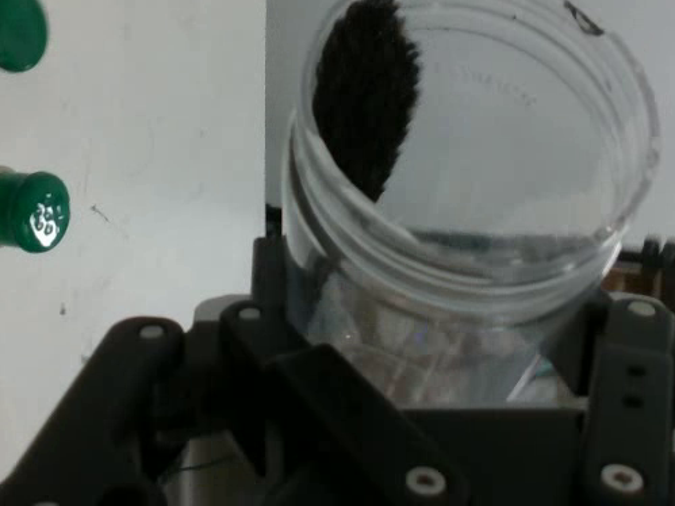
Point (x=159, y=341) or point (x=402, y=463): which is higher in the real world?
It's point (x=402, y=463).
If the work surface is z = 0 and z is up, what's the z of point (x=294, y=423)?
It's 0.302 m up.
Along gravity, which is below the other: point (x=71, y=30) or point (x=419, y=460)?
It's point (x=71, y=30).
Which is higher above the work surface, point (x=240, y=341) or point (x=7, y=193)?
Point (x=240, y=341) is higher.
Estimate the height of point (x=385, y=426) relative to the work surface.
It's 0.316 m up.
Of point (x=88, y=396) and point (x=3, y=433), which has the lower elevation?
Point (x=3, y=433) is lower.
